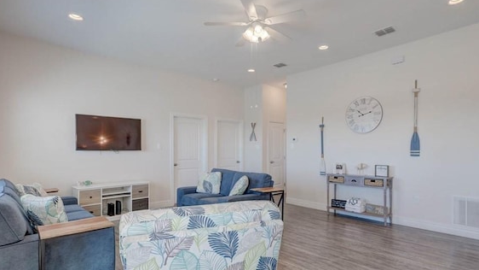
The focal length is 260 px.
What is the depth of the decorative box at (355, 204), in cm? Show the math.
Endpoints: (344, 205), (365, 205)
Real size: about 38.2 cm
Size in the image = 365 - 344 = 21 px
Distance = focal length * real size / size in the image = 260 * 38.2 / 21 = 473.0 cm
